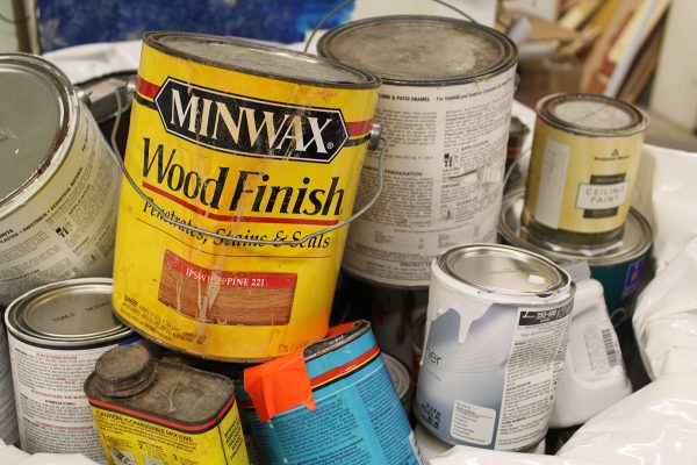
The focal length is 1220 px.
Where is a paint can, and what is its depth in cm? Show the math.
Pixel: (237, 194)
Edges: (212, 357), (260, 45)
Apparent size = sqrt((260 - 212)^2 + (357 - 45)^2) = 316 px
Real size ≈ 22.8 cm
Depth = focal length * real size / apparent size = 1220 * 22.8 / 316 = 88.0 cm
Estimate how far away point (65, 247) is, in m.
0.972
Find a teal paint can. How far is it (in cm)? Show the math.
Pixel: (601, 259)
Edges: (501, 212), (645, 284)
Apparent size = sqrt((645 - 501)^2 + (284 - 212)^2) = 161 px
Real size ≈ 14.7 cm
Depth = focal length * real size / apparent size = 1220 * 14.7 / 161 = 111.4 cm
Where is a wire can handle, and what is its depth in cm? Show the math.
Pixel: (130, 180)
Edges: (112, 155), (374, 201)
Apparent size = sqrt((374 - 112)^2 + (201 - 155)^2) = 266 px
Real size ≈ 20.2 cm
Depth = focal length * real size / apparent size = 1220 * 20.2 / 266 = 92.6 cm
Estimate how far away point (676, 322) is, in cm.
101.0
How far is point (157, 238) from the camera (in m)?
0.900
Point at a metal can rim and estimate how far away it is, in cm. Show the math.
Pixel: (180, 54)
Edges: (143, 37), (380, 84)
Apparent size = sqrt((380 - 143)^2 + (84 - 37)^2) = 242 px
Real size ≈ 17.4 cm
Depth = focal length * real size / apparent size = 1220 * 17.4 / 242 = 87.7 cm
